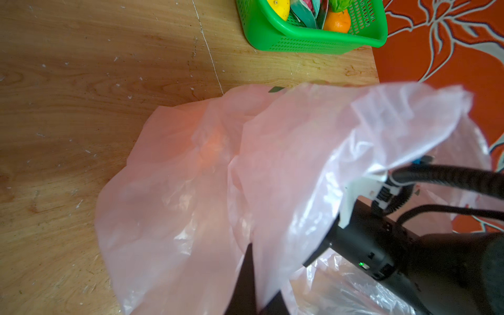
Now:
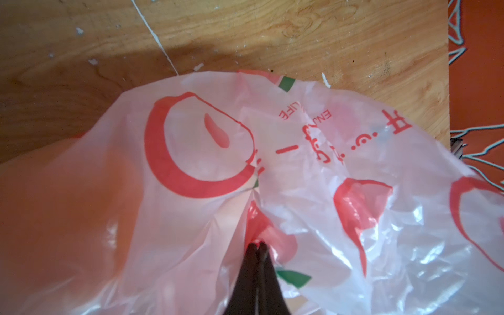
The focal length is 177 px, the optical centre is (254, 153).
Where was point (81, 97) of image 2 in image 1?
[182, 101]
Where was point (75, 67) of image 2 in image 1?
[184, 88]
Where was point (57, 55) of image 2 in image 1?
[179, 82]
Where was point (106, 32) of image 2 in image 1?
[200, 79]
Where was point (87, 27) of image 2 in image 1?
[194, 75]
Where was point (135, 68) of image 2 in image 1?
[208, 95]
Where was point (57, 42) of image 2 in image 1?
[181, 78]
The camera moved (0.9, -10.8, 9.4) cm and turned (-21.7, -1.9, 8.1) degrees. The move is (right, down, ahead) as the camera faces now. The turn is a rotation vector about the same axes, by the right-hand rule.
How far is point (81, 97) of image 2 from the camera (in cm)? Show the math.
Same point in image 1: (182, 101)
Lens distortion: small
Without the rotation = (182, 101) rotated by (21.7, 1.9, -8.1) degrees = (162, 30)
Disparity in x = 162 - 81 = 81 px
Pixels from centre = 162 - 254 = -92 px
Depth = (focal length × move right - pixels from centre × move ahead) / disparity = (177 × 0.9 - (-92) × 9.4) / 81 = (159.3 - (-864.8)) / 81 = 1024.1 / 81 = 12.6 cm
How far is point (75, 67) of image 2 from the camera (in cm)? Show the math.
Same point in image 1: (184, 88)
Lens distortion: small, but non-square pixels can throw off triangulation
Estimated depth ≈ 11.8 cm
